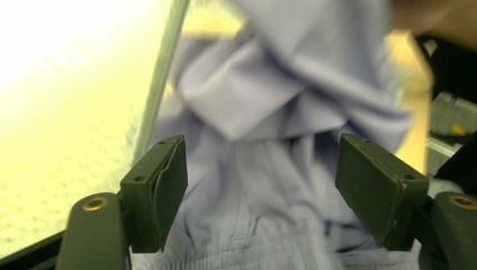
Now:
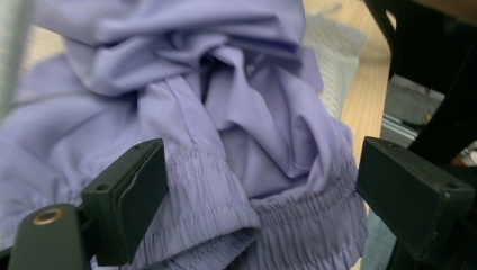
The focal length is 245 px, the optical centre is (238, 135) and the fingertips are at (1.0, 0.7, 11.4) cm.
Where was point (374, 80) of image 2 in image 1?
[416, 114]
